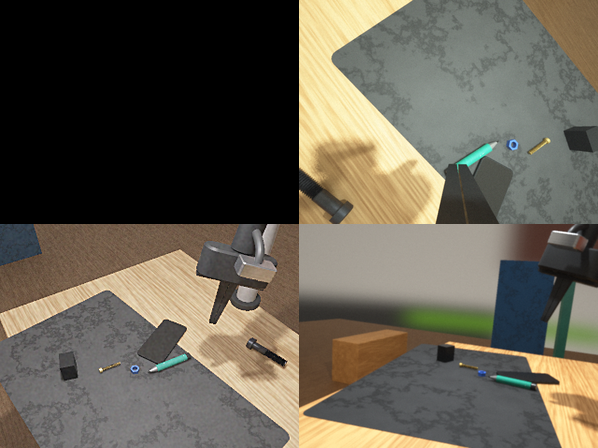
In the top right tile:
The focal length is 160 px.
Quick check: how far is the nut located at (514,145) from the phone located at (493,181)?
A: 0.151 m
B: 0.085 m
B
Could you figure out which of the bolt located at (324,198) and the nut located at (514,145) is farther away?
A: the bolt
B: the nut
B
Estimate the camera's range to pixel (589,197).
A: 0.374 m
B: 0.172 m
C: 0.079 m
A
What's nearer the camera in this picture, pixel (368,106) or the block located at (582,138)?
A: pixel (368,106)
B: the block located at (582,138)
A
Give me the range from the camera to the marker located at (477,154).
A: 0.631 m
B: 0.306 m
B
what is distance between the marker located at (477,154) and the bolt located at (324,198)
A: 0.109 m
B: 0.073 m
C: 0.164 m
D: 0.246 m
D
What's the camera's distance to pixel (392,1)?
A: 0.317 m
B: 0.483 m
A
